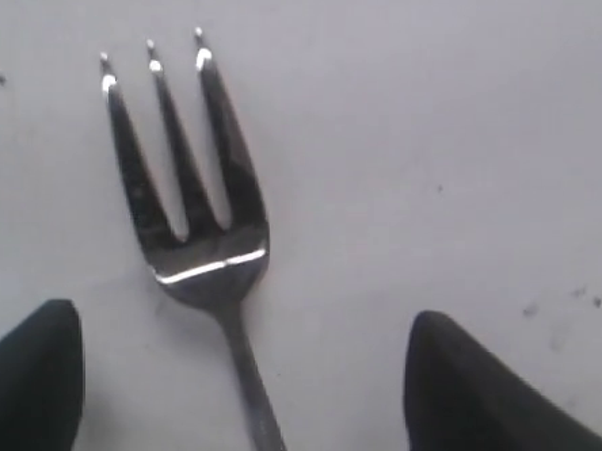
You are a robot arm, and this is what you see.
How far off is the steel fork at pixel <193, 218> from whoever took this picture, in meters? about 0.131 m
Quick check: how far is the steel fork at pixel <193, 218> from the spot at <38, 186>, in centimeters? about 3.0 cm
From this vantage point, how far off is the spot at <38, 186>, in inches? about 4.9 in
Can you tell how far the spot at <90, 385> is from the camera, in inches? about 4.1 in
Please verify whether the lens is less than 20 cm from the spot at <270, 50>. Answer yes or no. yes
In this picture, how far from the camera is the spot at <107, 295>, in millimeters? about 139 mm
